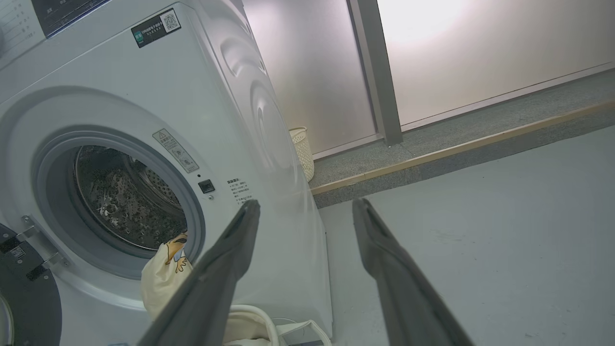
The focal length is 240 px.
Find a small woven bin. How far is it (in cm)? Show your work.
Position in the image: (300, 131)
Edges: (297, 127), (310, 180)
Span in the image = √((310 - 297)² + (180 - 127)²) = 55 px
Actual span ≈ 27.1 cm
Distance from the camera = focal length × actual span / span in the image = 240 × 27.1 / 55 = 118.3 cm
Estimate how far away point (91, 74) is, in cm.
33.3
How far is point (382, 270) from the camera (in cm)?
8.4
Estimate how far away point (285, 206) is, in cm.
50.0
